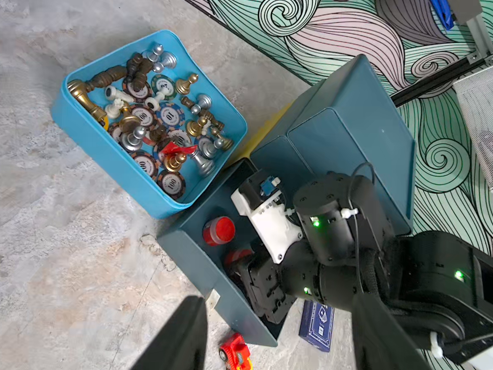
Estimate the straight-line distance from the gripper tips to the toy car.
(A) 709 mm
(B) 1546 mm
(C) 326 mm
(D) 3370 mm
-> (C)
